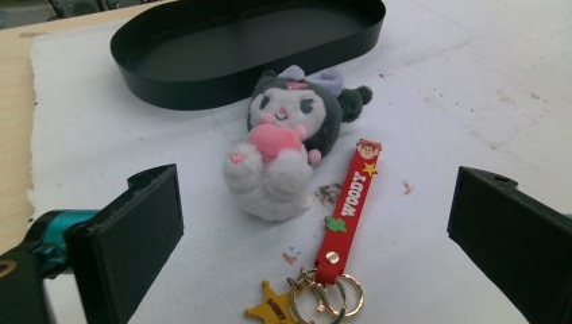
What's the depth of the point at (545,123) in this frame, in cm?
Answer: 25.9
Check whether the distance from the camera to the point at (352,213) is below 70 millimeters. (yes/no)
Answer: No
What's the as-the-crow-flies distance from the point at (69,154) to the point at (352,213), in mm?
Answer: 207
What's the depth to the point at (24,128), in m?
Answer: 0.243
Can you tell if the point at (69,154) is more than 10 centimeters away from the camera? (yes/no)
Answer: Yes
